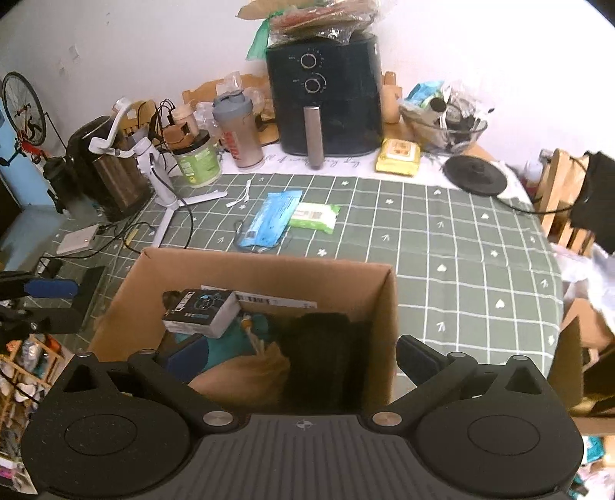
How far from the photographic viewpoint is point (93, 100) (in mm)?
1089

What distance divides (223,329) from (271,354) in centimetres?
5.3

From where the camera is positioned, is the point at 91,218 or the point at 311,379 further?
the point at 91,218

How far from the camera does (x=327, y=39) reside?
424 millimetres

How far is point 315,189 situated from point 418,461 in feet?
1.866

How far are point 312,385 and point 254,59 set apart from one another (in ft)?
1.691

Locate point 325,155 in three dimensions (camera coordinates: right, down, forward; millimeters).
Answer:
(52, -260, 636)

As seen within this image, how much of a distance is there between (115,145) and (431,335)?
0.744 metres

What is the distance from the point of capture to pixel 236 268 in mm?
266

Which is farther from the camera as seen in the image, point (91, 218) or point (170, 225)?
point (91, 218)

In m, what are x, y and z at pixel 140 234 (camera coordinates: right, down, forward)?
(-0.370, -0.075, 0.582)

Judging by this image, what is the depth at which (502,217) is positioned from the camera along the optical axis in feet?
1.484

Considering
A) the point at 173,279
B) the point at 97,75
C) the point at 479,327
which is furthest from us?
the point at 97,75

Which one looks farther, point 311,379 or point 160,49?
point 160,49

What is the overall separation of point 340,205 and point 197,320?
0.361 m

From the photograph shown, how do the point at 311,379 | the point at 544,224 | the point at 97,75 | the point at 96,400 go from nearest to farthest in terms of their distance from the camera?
the point at 96,400, the point at 311,379, the point at 544,224, the point at 97,75

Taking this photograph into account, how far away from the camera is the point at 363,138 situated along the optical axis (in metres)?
0.595

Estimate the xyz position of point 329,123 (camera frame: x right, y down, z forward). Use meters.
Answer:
(0.056, -0.309, 0.565)

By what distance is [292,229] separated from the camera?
50.8 centimetres

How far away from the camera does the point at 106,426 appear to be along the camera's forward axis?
4.5 cm

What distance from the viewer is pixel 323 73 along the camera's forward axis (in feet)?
1.565

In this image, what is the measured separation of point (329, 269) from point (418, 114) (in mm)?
456

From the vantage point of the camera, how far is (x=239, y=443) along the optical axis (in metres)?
0.047
